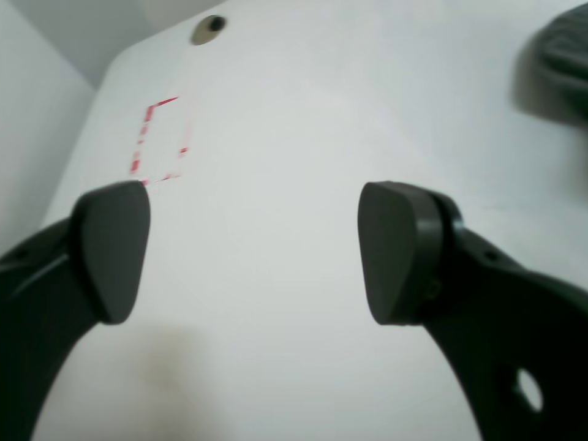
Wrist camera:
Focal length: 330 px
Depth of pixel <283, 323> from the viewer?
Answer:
In camera coordinates, pixel <283, 323> has a depth of 24.1 centimetres.
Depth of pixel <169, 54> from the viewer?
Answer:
In camera coordinates, pixel <169, 54> has a depth of 53.7 centimetres.
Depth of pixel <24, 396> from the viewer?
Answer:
In camera coordinates, pixel <24, 396> has a depth of 5.9 centimetres.
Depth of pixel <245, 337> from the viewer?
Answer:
In camera coordinates, pixel <245, 337> has a depth of 24.5 centimetres.
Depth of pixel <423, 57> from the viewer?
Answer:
In camera coordinates, pixel <423, 57> has a depth of 32.4 centimetres.
